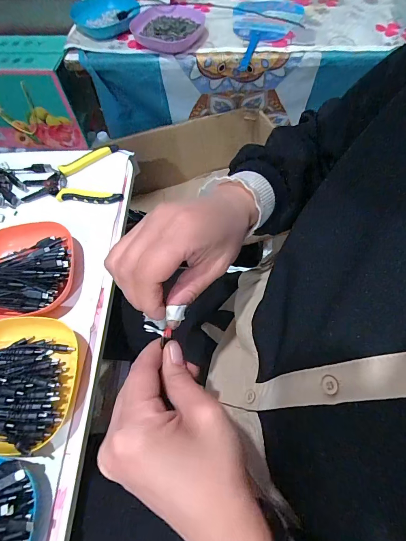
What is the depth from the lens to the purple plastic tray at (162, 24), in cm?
63.5
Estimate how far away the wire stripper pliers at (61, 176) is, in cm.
49.4
